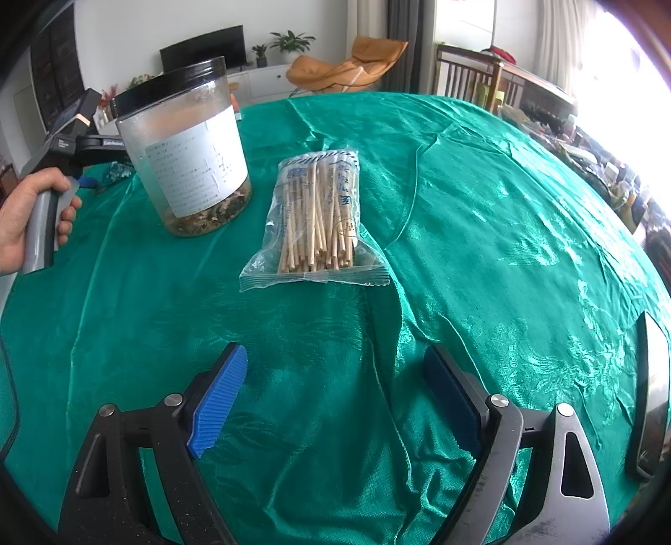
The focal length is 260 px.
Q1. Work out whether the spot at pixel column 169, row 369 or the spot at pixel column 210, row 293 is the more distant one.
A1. The spot at pixel column 210, row 293

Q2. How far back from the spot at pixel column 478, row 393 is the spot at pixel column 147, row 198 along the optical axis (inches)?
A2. 5.6 inches

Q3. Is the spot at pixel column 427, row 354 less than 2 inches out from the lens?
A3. No

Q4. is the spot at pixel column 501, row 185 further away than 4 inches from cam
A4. Yes

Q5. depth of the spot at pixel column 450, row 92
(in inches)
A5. 63.5 inches

